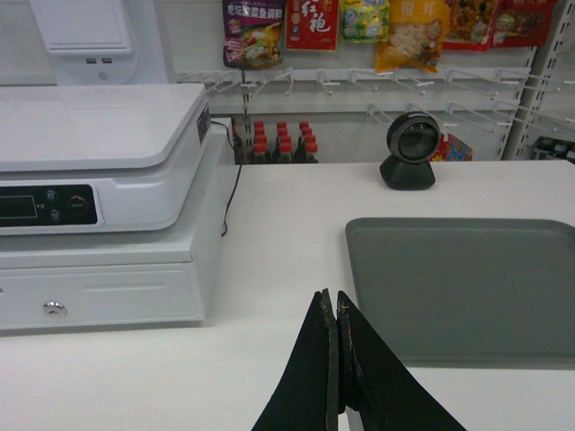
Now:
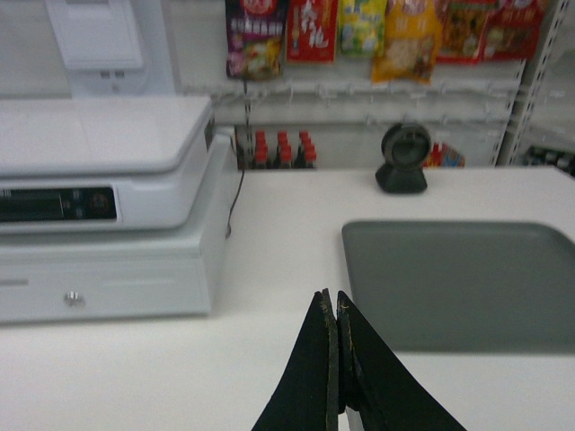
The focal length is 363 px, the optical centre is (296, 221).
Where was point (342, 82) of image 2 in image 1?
[344, 69]
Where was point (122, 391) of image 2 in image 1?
[106, 410]
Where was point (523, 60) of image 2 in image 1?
[534, 47]
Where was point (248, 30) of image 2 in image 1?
[246, 13]
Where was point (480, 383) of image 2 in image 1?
[499, 401]
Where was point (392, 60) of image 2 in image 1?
[396, 46]
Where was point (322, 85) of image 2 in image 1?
[323, 73]
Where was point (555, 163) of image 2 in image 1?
[565, 156]
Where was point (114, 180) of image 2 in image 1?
[93, 178]
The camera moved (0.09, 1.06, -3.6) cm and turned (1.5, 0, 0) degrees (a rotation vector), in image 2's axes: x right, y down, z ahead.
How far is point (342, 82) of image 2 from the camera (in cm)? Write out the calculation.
Same point in image 1: (344, 69)
Lens distortion: small
With the camera's turn undone = (344, 69) rotated by (-1.5, 0, 0) degrees = (343, 80)
Parallax in y = 80 - 82 = -2 px, too small to triangulate
Depth: about 113.6 cm
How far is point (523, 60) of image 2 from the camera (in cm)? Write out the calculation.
Same point in image 1: (534, 47)
Lens distortion: small
With the camera's turn undone = (534, 47) rotated by (-1.5, 0, 0) degrees = (531, 59)
Parallax in x = 531 - 523 = 8 px, too small to triangulate
Depth: about 114.3 cm
